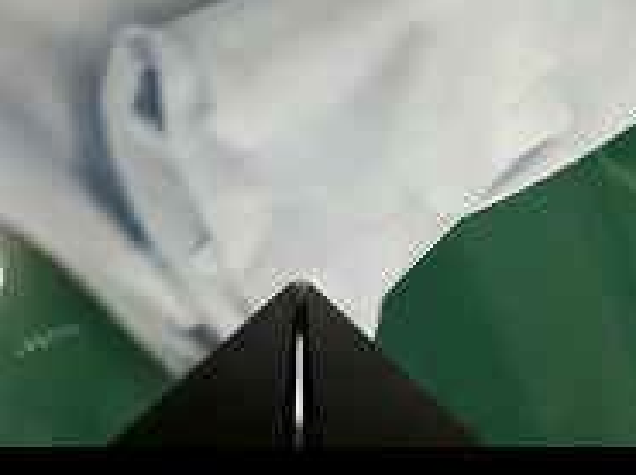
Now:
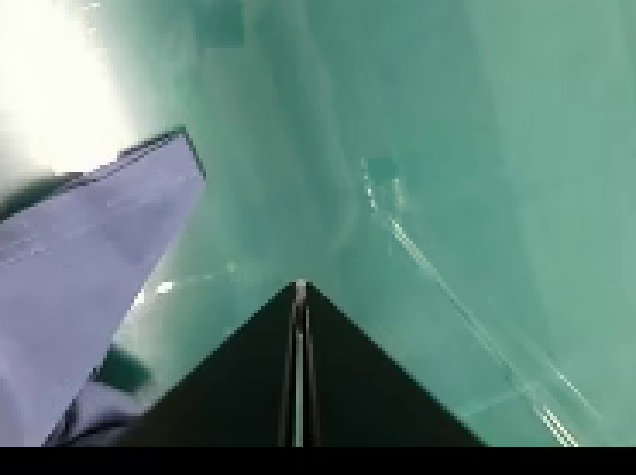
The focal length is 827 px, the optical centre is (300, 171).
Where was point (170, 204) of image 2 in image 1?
out of view
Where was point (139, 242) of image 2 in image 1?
out of view
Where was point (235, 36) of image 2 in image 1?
out of view
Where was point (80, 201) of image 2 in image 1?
out of view
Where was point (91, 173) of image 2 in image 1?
out of view
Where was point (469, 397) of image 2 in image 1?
out of view
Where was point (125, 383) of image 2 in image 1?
out of view
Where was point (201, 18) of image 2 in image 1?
out of view
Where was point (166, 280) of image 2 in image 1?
out of view
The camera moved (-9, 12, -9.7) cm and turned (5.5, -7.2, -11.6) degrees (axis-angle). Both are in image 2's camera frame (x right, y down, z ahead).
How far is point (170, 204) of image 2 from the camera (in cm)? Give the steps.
Same point in image 1: out of view, so can't triangulate
Depth by eye ≈ 41.3 cm
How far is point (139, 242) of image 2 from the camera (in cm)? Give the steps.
Same point in image 1: out of view, so can't triangulate
Depth by eye ≈ 40.6 cm
